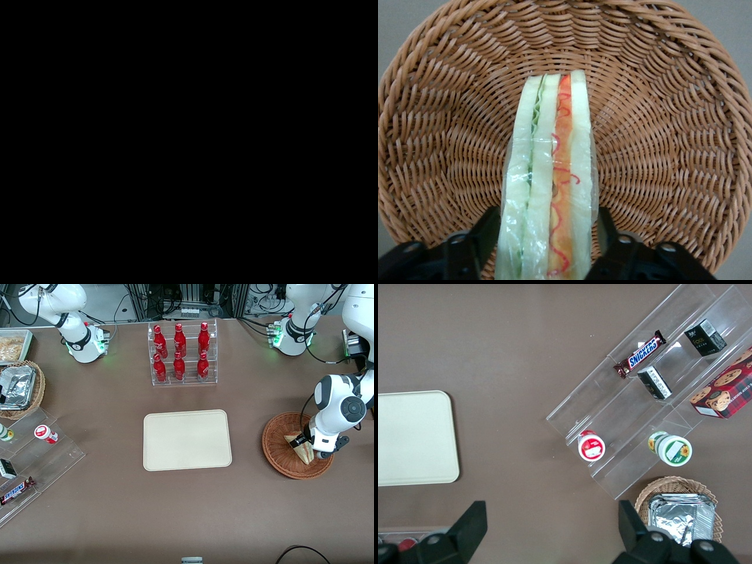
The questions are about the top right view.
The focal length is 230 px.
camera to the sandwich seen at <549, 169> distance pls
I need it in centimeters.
13.0
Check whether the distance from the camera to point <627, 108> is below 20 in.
Yes
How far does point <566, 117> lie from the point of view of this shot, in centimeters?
14.6
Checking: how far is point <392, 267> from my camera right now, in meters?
0.092
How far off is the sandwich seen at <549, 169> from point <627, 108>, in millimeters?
104
